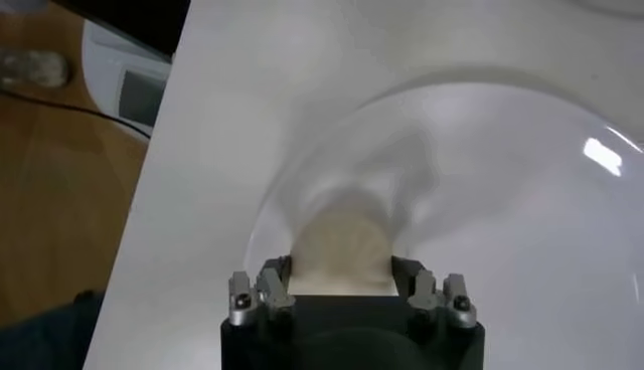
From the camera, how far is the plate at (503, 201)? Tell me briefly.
Roughly 23.9 cm.
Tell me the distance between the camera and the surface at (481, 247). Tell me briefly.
Its depth is about 24.2 cm.
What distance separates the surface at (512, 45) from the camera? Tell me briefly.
I'd estimate 24.8 cm.
